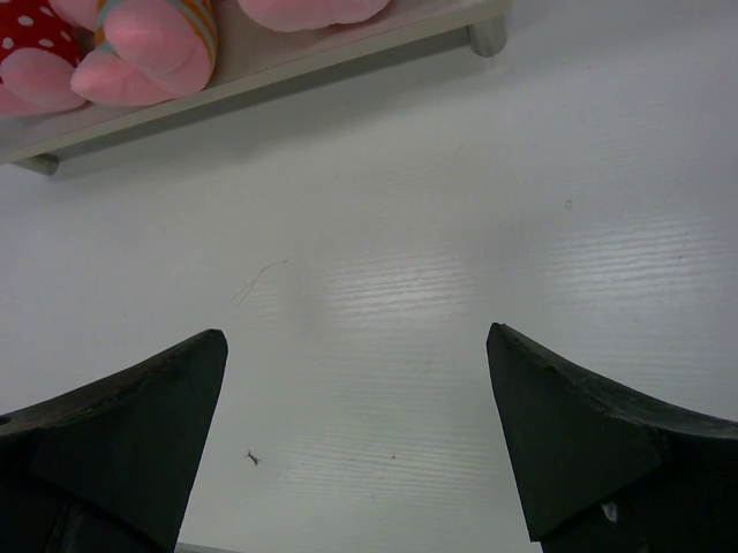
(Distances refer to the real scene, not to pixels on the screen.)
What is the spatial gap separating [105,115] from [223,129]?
0.090 meters

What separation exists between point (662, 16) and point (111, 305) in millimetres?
486

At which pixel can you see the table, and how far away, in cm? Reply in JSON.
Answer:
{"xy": [359, 347], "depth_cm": 32.8}

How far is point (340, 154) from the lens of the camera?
1.153 feet

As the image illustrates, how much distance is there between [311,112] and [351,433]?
0.820ft

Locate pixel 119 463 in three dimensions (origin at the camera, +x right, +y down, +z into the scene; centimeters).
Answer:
(-4.8, 3.5, 8.7)

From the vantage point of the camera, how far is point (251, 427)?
1.161 ft

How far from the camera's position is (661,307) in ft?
0.858

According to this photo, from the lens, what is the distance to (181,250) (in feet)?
1.313

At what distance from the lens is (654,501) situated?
0.204 feet

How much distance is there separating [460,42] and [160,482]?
330 millimetres

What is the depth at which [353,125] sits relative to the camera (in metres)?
0.350

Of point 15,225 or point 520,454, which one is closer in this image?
point 520,454

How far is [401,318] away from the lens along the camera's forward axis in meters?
0.319

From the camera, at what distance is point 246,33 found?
306 mm

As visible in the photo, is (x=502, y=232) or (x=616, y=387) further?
(x=502, y=232)

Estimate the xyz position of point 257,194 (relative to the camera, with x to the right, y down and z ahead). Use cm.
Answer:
(-9.4, -7.1, 37.6)

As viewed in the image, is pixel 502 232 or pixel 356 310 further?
pixel 356 310
